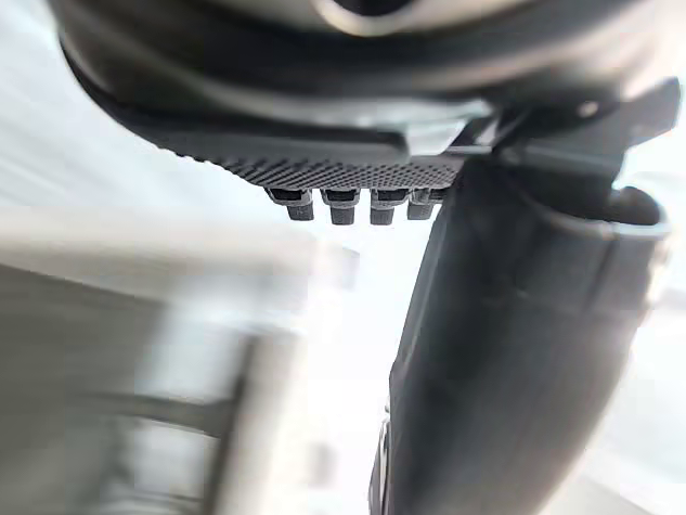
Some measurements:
<question>Which one's further back, the point at column 444, row 330 or the point at column 647, row 39?</question>
<answer>the point at column 444, row 330</answer>
<question>Estimate depth: the point at column 564, row 54.</question>
<answer>4.2 cm</answer>
<question>Less than 7 cm between the lens and the point at column 586, row 201? Reply YES or NO.</question>
<answer>YES</answer>
<question>the depth at the point at column 464, row 78?</question>
<answer>4.4 cm</answer>
<question>i need the depth for the point at column 535, row 254</question>
<answer>4.7 cm</answer>
<question>The point at column 464, row 78 to the point at column 564, row 54, how far?</question>
<answer>1.2 cm</answer>
